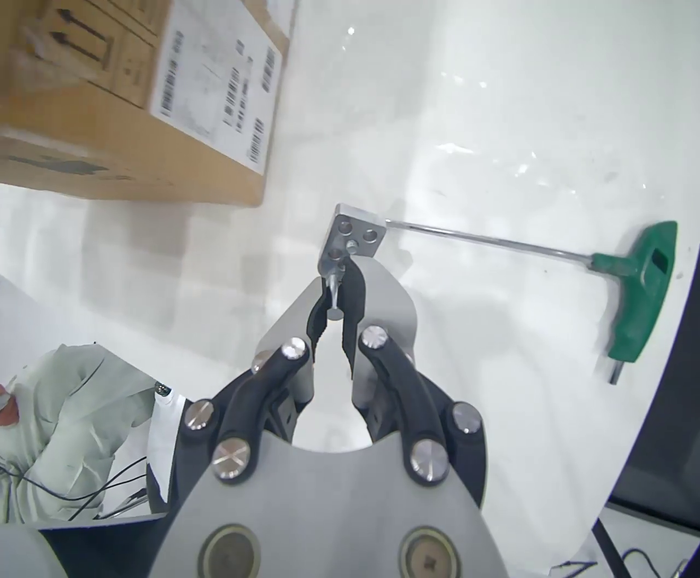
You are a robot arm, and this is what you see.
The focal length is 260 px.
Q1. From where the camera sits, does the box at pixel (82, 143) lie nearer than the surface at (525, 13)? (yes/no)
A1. Yes

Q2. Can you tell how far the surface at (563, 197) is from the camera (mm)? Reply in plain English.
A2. The surface at (563, 197) has a depth from the camera of 144 millimetres.

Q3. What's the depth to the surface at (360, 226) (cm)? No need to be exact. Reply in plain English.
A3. The estimated depth of the surface at (360, 226) from the camera is 12 centimetres.

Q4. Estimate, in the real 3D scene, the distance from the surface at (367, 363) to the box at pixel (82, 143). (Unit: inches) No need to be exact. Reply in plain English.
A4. Between the surface at (367, 363) and the box at pixel (82, 143), the distance is 6 inches.

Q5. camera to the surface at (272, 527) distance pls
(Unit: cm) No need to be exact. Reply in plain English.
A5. The surface at (272, 527) has a depth from the camera of 5 centimetres.

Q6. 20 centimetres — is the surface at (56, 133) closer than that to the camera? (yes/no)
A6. Yes

